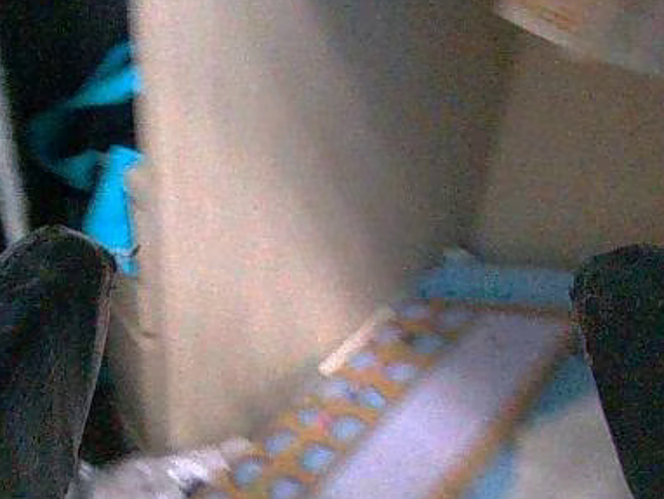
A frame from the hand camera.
> what is distance between the surface at (621, 30) and the surface at (329, 65)
(in m) No need to be exact.
0.22 meters
> what is distance between the surface at (650, 355) and the surface at (141, 204)
(in m) No need to be exact.
0.46 meters
> what is distance between the surface at (4, 479) and the surface at (303, 298)
(in m) No need to be exact.
0.56 meters
> Depth of the surface at (621, 30) from the viewer, in m? No need to be exact.
0.34 meters
> Is the surface at (141, 204) or is the surface at (303, 298) the farther one from the camera?
the surface at (303, 298)
> camera-to-surface at (329, 65) minus camera-to-surface at (4, 479), in m? No need to be exact.
0.45 meters
> So how far away from us is the surface at (650, 355) in this picture, in m? No need to be exact.
0.08 meters
